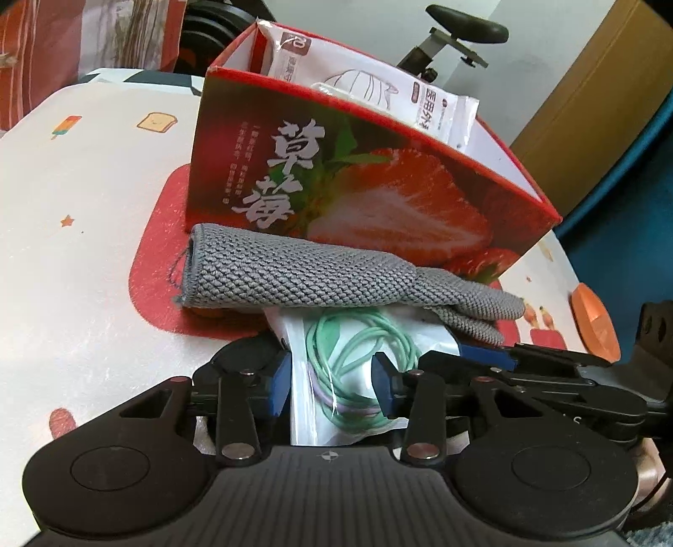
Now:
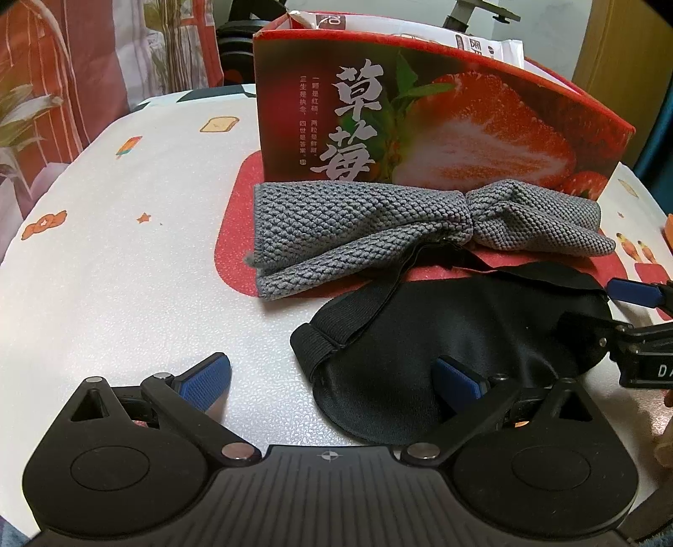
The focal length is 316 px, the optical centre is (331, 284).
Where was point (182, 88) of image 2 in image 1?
[133, 64]
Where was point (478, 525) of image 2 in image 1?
on the gripper
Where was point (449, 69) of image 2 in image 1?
[391, 143]
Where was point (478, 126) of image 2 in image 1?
[403, 198]
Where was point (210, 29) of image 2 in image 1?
[181, 4]
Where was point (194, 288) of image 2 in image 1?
[107, 311]
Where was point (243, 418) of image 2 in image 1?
hidden
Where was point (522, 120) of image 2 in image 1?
[448, 199]
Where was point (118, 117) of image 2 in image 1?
[63, 86]
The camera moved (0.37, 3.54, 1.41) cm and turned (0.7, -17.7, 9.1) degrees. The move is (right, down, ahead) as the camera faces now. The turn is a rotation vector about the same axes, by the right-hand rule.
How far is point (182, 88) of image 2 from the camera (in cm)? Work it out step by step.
Match in image 1: (133, 64)
Lens distortion: too large to triangulate
Estimated depth ~ 52.1 cm
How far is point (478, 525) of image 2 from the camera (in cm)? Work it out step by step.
Match in image 1: it moves with the camera, so can't triangulate
Estimated depth ~ 3.7 cm
